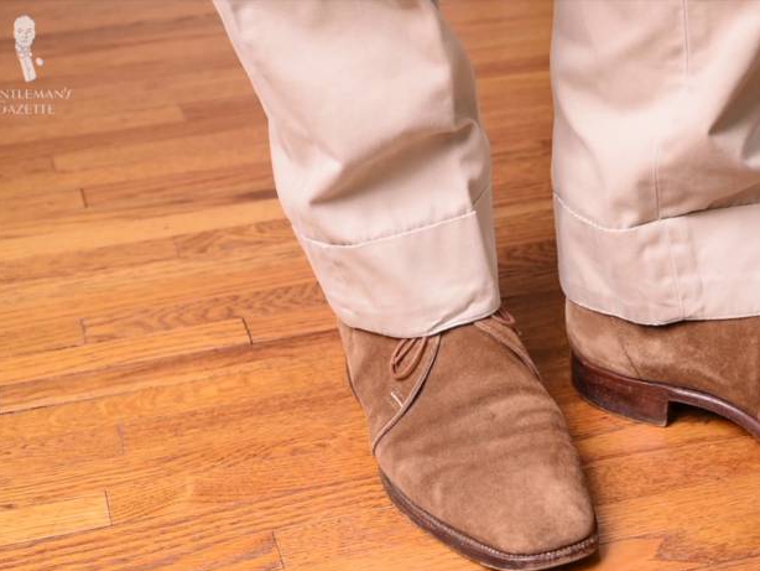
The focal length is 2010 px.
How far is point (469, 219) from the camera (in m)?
1.186
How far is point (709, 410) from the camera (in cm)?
124.1
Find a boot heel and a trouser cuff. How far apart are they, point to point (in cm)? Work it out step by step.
Boot heel: pixel (620, 393), depth ~ 125.4 cm
Trouser cuff: pixel (696, 261), depth ~ 119.1 cm
Difference across the image ~ 9.1 cm
Depth difference = 125.4 - 119.1 = 6.3 cm
Total distance = sqrt(difference across the image**2 + depth difference**2) = sqrt(9.1**2 + 6.3**2) = 11.1 cm
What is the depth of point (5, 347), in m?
1.397
